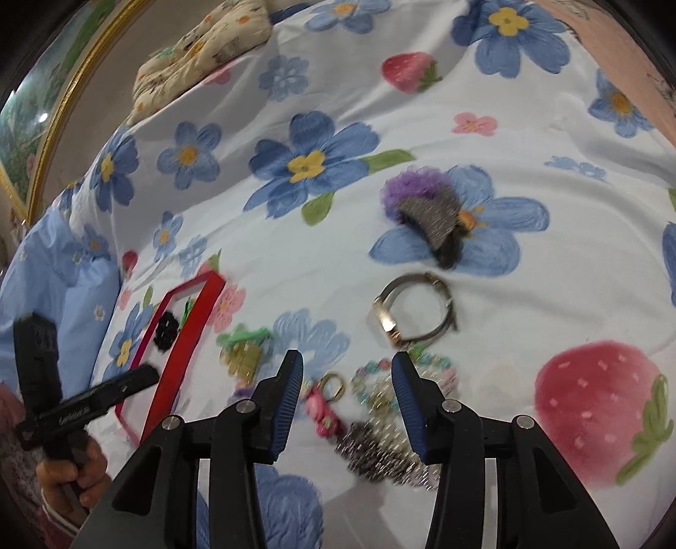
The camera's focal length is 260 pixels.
**Question:** Compare the depth of the spot at pixel x=373, y=77 and the spot at pixel x=563, y=328; which is closer to the camera? Return JSON.
**Answer:** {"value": "spot at pixel x=563, y=328"}

**Question:** Compare the depth of the spot at pixel x=306, y=203 and the spot at pixel x=171, y=196; which is closer to the camera? Return JSON.
**Answer:** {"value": "spot at pixel x=306, y=203"}

**Question:** Compare the depth of the spot at pixel x=406, y=440 and the spot at pixel x=211, y=184; which is closer to the camera? Return JSON.
**Answer:** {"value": "spot at pixel x=406, y=440"}

**Question:** The spot at pixel x=406, y=440 and the spot at pixel x=211, y=184: distance? Use m. Return JSON.
**Answer:** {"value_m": 0.605}

**Question:** distance from camera to the spot at pixel x=448, y=264? Use m. Return JSON.
**Answer:** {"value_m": 0.203}

